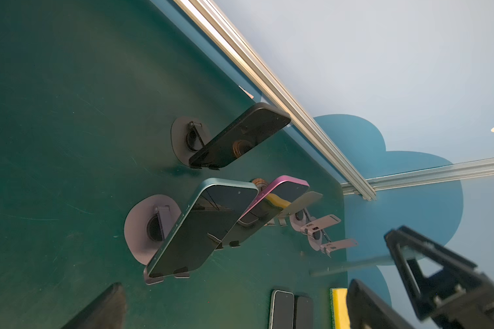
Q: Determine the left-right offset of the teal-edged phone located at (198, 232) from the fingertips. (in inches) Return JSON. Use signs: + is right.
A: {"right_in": -1.4}
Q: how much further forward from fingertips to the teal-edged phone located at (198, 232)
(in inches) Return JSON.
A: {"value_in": 4.3}
